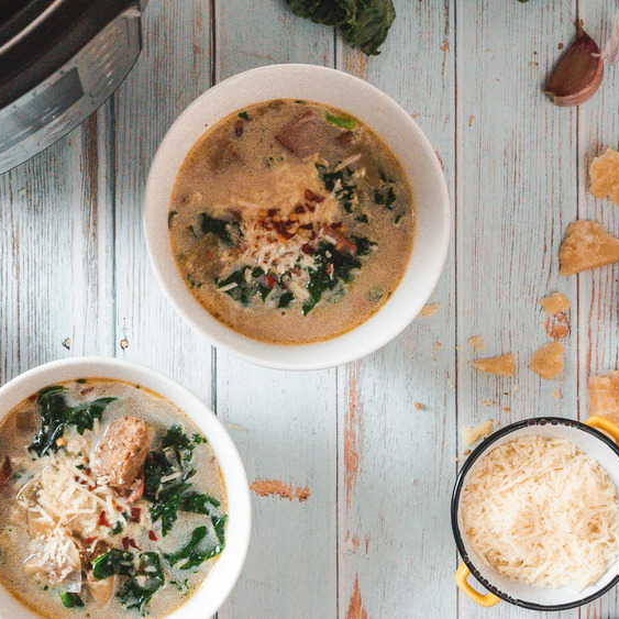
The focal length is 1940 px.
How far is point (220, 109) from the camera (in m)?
1.018
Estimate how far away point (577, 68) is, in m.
1.067
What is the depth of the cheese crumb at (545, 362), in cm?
107.6
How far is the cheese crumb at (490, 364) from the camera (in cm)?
107.3
